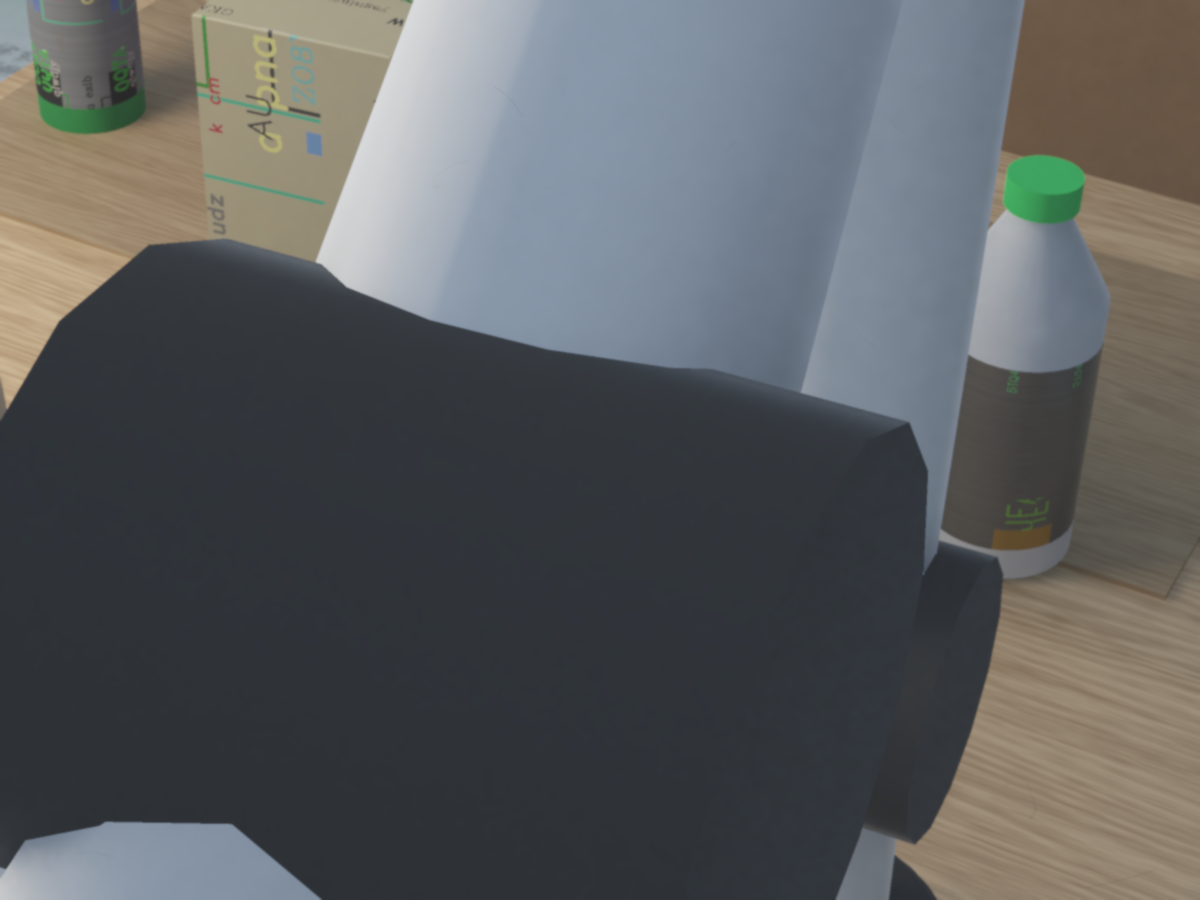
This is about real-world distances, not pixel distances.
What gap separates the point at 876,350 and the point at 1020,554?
383mm

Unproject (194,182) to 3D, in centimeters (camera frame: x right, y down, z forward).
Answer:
(-20.9, -13.8, 130.1)

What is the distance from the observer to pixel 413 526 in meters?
0.285

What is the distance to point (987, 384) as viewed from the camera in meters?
1.001

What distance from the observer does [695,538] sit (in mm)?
279

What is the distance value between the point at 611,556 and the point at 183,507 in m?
0.051

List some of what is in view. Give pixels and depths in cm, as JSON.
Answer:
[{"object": "bottle", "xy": [1028, 376], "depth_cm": 99.3}]

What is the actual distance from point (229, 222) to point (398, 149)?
71.0cm

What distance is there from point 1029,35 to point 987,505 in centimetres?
72.1

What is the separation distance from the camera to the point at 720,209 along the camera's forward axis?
325 millimetres

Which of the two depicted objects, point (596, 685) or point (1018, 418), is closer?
point (596, 685)

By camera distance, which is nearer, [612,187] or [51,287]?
[612,187]

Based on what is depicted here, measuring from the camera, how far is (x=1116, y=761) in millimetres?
969

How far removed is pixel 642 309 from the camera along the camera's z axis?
315 millimetres

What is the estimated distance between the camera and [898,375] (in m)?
0.689

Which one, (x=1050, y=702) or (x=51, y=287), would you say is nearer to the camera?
(x=1050, y=702)

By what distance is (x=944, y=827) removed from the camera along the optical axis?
938 millimetres

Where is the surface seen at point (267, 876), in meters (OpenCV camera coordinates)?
(-0.038, 0.049, 0.290)
